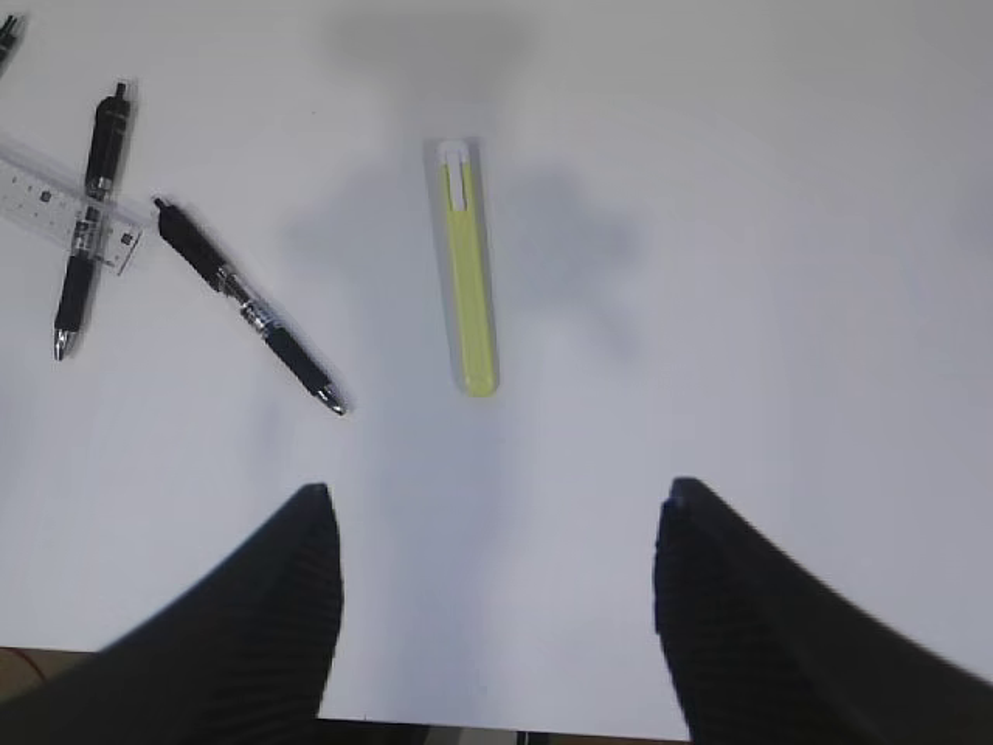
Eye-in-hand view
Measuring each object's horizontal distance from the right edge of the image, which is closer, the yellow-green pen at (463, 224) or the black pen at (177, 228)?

the yellow-green pen

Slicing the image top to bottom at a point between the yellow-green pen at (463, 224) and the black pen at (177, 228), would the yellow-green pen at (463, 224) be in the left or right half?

right

